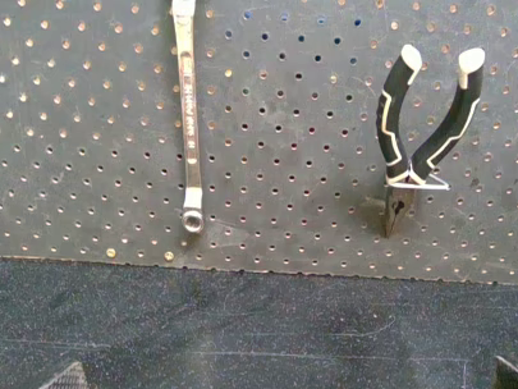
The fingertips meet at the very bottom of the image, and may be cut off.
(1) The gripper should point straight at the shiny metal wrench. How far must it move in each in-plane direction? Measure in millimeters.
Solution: 83 mm left / 7 mm up
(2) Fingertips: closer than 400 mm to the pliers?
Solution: yes
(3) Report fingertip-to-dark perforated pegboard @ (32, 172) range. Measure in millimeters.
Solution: 331 mm
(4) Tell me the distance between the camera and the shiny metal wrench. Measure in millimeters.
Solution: 318 mm
